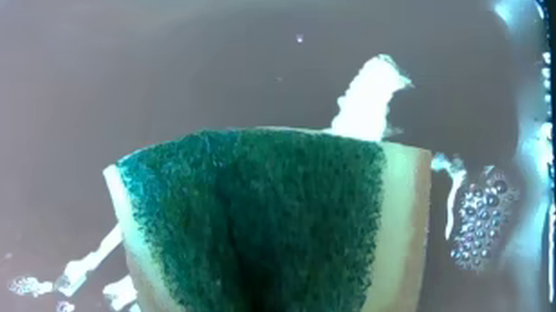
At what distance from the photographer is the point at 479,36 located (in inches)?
6.02

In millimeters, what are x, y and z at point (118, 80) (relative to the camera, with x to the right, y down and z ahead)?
(-42, -20, 153)

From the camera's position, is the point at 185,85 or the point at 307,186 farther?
the point at 185,85

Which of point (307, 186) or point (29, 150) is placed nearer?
point (307, 186)

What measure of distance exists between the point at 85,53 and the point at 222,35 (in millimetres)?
36

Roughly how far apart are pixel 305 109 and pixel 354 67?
1.7cm

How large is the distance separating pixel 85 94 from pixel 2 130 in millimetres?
24

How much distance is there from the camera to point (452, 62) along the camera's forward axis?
0.15 m

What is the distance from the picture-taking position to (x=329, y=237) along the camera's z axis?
0.10 metres

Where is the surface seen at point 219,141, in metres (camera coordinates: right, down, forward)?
(-0.010, -0.002, 0.103)

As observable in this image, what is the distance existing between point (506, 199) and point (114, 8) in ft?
0.37

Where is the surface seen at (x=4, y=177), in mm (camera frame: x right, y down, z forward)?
(-71, 6, 151)

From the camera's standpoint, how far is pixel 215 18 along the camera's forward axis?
0.15 meters

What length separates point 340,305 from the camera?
98 mm

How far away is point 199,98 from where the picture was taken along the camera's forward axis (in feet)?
0.50

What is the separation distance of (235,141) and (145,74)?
0.197ft

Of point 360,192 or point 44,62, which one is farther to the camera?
point 44,62

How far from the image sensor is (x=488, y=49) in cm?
15.3

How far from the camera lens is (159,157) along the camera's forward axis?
105 mm

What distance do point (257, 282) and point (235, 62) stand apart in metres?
0.07

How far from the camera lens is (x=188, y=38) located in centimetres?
15.4
